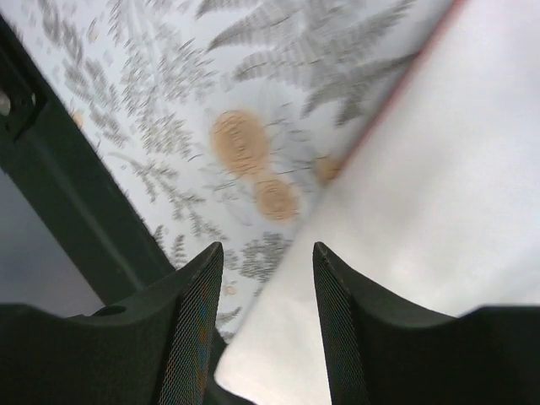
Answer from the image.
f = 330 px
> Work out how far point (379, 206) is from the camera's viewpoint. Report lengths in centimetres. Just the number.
18.3
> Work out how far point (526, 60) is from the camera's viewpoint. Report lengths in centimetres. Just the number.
13.4
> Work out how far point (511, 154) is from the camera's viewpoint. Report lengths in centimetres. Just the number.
14.8
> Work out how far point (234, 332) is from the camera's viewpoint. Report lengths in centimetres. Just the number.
27.4
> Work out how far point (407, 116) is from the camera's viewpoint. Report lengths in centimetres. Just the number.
16.0
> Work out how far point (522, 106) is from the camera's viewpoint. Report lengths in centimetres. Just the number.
14.0
